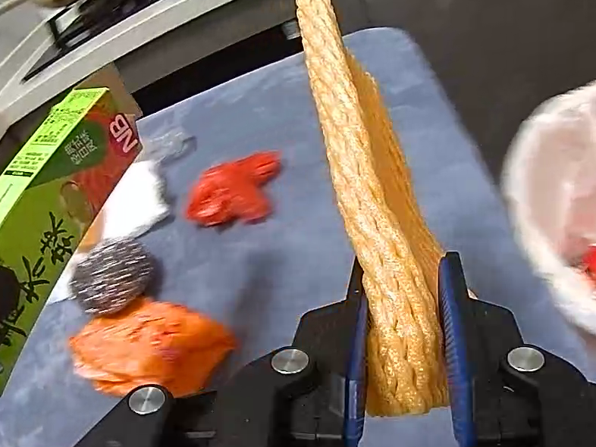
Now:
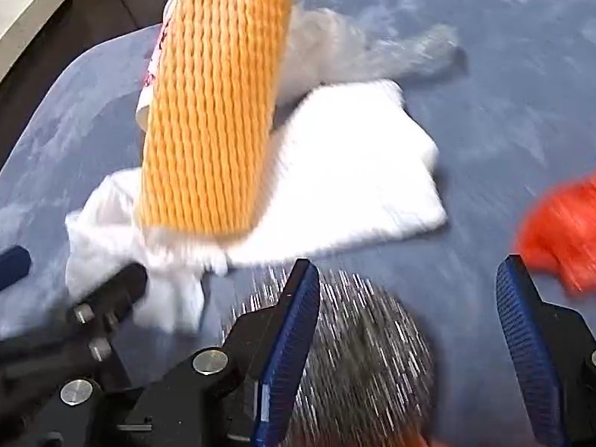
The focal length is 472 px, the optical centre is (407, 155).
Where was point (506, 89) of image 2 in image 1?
[211, 151]
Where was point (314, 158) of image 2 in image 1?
[116, 201]
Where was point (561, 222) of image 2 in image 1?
[194, 193]
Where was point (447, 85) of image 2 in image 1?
[186, 158]
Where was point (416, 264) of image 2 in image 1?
[159, 237]
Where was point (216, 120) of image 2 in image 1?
hidden
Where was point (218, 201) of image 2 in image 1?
hidden
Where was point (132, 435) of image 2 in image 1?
on the gripper
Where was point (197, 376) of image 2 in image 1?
on the gripper
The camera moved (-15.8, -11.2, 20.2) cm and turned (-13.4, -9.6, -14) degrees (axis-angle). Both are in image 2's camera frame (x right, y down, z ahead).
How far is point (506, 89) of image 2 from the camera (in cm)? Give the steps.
Same point in image 1: (211, 151)
Lens distortion: too large to triangulate
Depth ≈ 25.5 cm
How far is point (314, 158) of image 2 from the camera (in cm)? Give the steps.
Same point in image 1: (116, 201)
Lens distortion: too large to triangulate
Depth ≈ 21.7 cm
